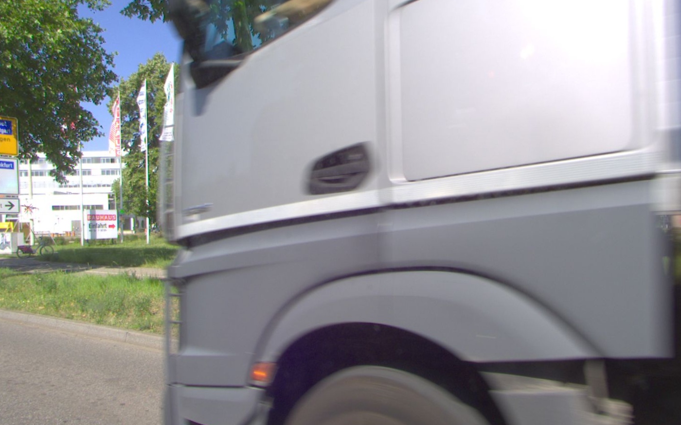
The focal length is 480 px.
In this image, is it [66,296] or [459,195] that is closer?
[459,195]

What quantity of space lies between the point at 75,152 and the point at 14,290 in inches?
335

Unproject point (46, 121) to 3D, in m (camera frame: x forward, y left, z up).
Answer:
(16.18, 9.88, 2.94)

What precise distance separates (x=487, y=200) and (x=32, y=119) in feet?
71.2

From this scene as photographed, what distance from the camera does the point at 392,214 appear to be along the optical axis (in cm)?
169

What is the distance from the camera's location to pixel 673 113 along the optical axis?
107cm

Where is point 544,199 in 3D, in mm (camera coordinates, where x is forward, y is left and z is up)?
(1447, -614, 37)

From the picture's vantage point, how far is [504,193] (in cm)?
153

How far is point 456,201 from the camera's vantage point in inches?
62.7

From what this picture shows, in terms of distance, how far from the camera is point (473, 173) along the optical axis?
1.62 meters

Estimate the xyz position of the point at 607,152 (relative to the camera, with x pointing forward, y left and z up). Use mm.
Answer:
(1449, -804, 172)

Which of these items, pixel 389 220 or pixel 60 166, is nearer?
pixel 389 220

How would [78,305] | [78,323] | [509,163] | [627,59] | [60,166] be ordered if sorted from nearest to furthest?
1. [627,59]
2. [509,163]
3. [78,323]
4. [78,305]
5. [60,166]

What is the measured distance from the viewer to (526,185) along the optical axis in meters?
1.49

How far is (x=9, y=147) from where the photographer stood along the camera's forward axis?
1492 centimetres

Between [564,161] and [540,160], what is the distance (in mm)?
70

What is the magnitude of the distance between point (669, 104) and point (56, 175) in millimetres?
20311

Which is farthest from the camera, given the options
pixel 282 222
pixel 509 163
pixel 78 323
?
pixel 78 323

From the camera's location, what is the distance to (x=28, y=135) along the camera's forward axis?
20052mm

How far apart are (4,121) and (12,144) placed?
686 millimetres

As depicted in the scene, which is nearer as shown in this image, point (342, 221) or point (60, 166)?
point (342, 221)

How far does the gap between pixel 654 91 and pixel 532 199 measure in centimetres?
45

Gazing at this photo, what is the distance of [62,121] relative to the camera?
57.3 feet
